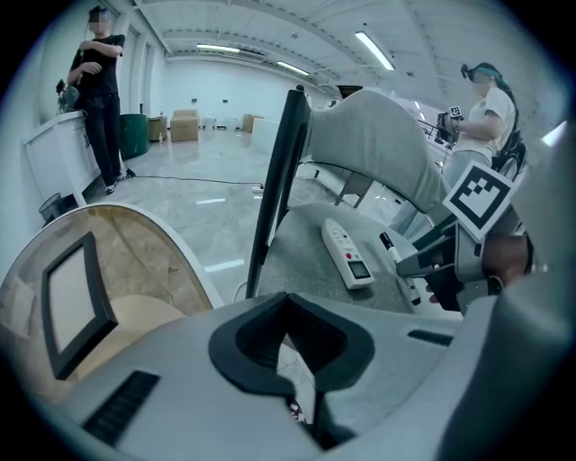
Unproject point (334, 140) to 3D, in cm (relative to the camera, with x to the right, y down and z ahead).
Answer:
(12.4, -22.9, 30.3)

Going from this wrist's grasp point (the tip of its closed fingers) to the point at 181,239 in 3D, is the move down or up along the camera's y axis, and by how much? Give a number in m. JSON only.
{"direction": "up", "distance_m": 0.040}

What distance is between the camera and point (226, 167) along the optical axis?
1.437m

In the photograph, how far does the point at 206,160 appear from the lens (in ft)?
4.975

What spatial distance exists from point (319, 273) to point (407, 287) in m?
0.163

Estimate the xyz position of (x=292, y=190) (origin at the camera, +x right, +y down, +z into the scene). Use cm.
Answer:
(7.1, -39.2, 136.0)

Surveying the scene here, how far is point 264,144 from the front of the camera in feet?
8.164

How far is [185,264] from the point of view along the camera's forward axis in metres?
0.131

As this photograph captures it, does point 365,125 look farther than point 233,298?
No

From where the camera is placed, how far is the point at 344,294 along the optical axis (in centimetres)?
15.2

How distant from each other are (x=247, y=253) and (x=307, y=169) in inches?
67.91

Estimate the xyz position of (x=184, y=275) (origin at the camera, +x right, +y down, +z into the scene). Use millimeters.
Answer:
(-115, 54, 128)

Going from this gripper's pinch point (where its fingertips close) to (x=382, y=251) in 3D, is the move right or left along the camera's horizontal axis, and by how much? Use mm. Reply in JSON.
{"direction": "right", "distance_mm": 190}

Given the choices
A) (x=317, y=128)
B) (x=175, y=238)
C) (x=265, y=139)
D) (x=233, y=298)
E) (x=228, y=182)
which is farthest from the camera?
(x=265, y=139)

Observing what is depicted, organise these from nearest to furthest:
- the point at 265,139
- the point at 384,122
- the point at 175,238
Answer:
the point at 175,238 < the point at 384,122 < the point at 265,139

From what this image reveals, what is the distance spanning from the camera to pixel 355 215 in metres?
0.351

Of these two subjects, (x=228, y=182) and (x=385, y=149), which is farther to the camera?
(x=228, y=182)

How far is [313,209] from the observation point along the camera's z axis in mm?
311

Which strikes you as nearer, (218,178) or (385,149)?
(385,149)

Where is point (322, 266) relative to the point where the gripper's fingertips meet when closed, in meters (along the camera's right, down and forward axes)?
(0.043, 0.000, 0.071)

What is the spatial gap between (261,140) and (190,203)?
2.403 m

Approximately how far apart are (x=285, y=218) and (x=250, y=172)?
1425mm

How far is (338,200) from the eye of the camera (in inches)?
45.80

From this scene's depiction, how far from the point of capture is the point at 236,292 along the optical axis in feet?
1.721

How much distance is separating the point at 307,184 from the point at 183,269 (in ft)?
5.299

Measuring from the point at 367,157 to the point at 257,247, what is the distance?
16.17 inches

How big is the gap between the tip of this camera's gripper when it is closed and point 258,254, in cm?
12.2
